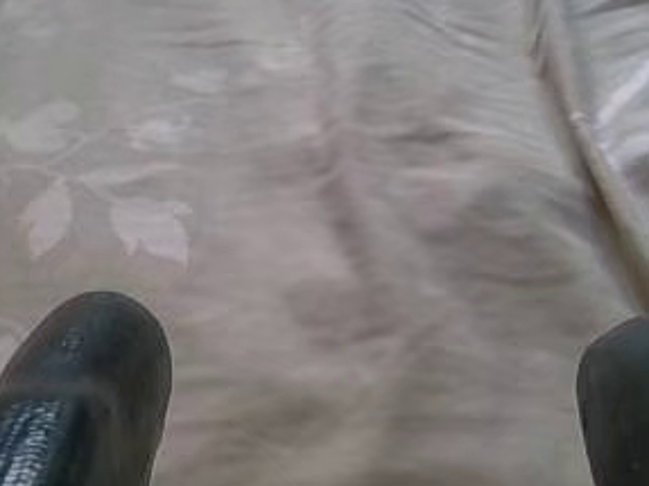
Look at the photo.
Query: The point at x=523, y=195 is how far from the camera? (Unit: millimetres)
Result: 345
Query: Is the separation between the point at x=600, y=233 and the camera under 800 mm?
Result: Yes.
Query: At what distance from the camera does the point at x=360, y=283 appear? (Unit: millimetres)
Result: 326
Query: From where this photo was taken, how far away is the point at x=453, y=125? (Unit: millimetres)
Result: 371
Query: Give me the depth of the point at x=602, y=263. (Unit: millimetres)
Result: 325
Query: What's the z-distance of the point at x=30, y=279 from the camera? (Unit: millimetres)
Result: 340
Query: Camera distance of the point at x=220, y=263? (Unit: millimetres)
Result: 338
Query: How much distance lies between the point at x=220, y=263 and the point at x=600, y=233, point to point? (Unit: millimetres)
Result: 139
